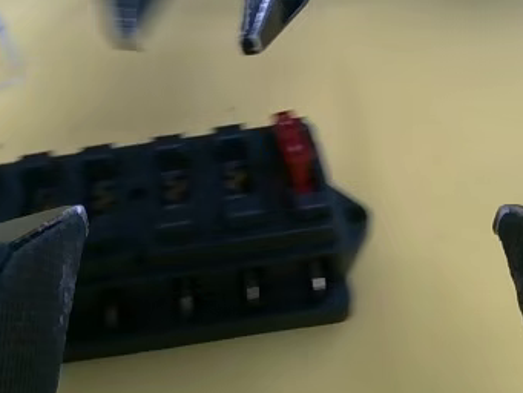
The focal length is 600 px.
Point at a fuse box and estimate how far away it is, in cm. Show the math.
Pixel: (151, 234)
Edge pixels: (138, 143), (169, 345)
Apparent size = √((169 − 138)² + (345 − 143)²) = 204 px
Physical size ≈ 4.9 cm
Distance from the camera = focal length × physical size ÷ apparent size = 600 × 4.9 ÷ 204 = 14.4 cm
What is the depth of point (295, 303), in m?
0.139
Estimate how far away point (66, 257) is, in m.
0.094
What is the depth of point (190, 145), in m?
0.149
